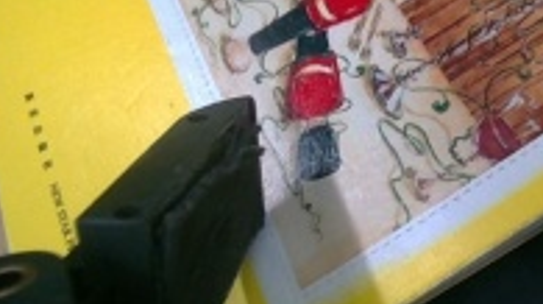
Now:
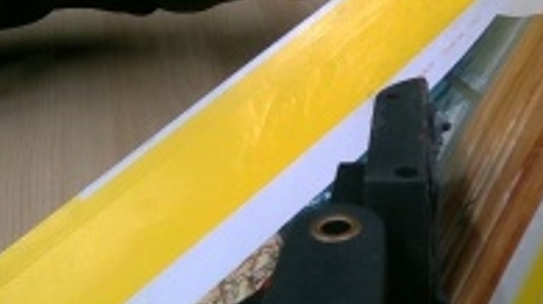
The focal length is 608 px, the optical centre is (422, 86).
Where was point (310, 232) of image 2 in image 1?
on the gripper
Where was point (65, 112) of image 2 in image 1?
out of view
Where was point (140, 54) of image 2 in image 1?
out of view
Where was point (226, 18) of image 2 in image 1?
out of view
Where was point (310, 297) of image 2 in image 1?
on the gripper
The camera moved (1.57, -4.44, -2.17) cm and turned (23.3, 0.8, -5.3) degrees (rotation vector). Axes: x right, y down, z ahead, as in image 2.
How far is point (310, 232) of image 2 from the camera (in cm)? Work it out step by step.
Same point in image 1: it moves with the camera, so can't triangulate
Depth by eye: about 6.8 cm
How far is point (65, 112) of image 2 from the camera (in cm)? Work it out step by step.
Same point in image 1: out of view, so can't triangulate
Depth by eye: about 31.2 cm
